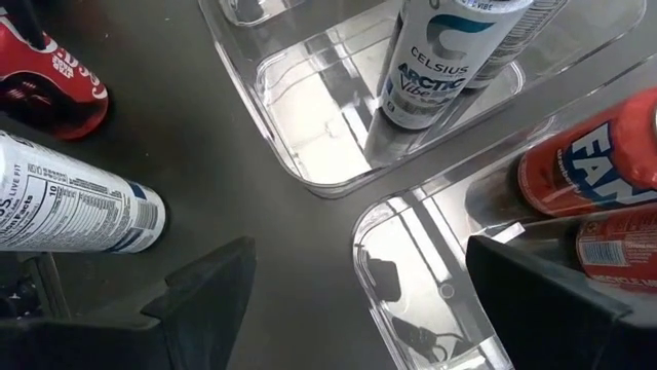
**Suppose the image is mirrored so that its left and right trade places. Is the red soda can at x=53, y=94 then on the right or left side?**
right

**With image rows numbered from the top starting at zero, is the row number of the white-labelled can at x=74, y=210 smaller than that of the red soda can at x=53, y=94?**
no

